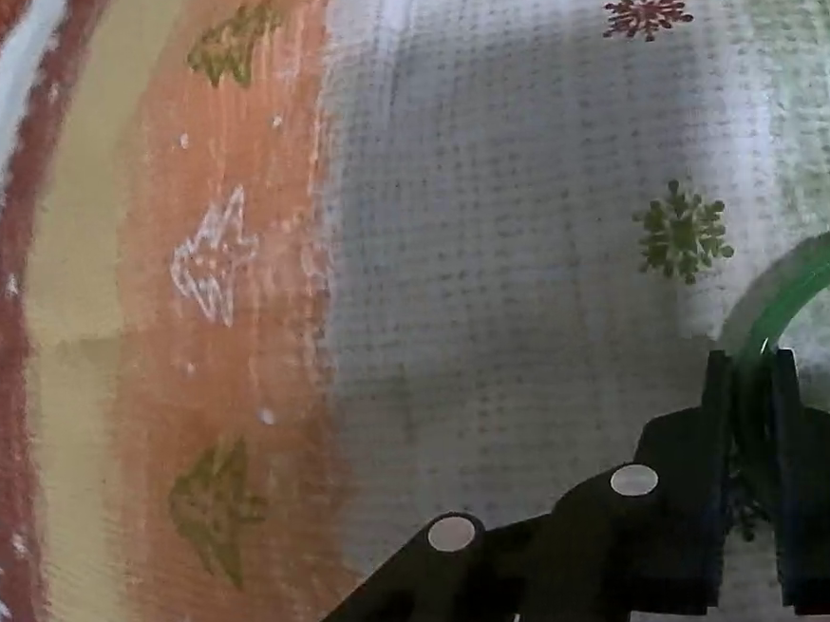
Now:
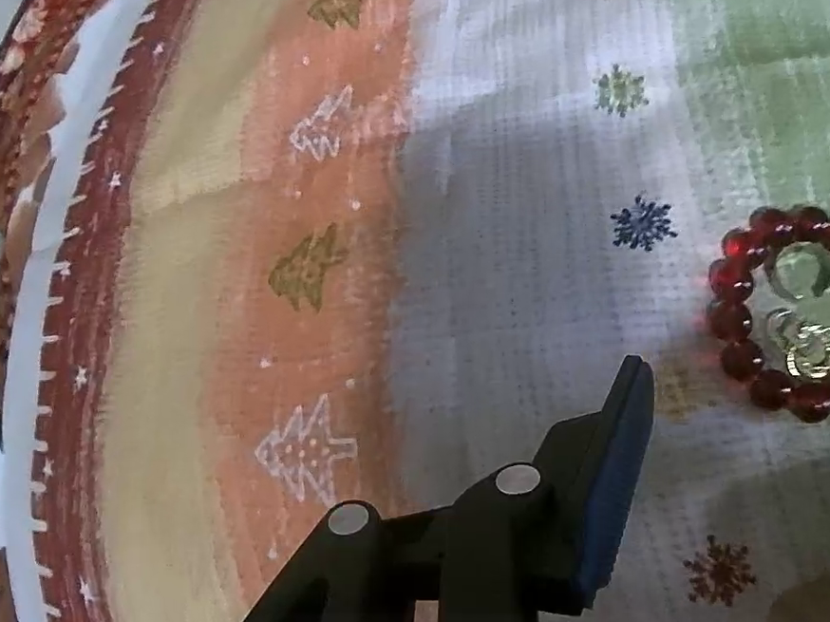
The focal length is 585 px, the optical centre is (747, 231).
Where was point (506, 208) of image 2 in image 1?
[497, 469]
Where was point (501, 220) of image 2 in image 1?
[492, 491]
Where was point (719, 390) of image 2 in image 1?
out of view
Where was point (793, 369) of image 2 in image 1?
out of view
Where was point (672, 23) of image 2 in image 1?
[768, 92]
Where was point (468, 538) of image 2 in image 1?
on the gripper
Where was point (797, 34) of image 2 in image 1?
out of view
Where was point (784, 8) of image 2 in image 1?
out of view
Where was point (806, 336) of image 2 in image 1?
out of view
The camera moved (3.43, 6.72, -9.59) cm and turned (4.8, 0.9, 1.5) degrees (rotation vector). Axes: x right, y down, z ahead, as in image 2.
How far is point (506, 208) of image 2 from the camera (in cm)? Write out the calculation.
In image 1: (497, 469)
Lens distortion: too large to triangulate
Depth ≈ 19.6 cm
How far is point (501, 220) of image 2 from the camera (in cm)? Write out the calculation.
In image 1: (492, 491)
Lens distortion: too large to triangulate
Depth ≈ 19.4 cm
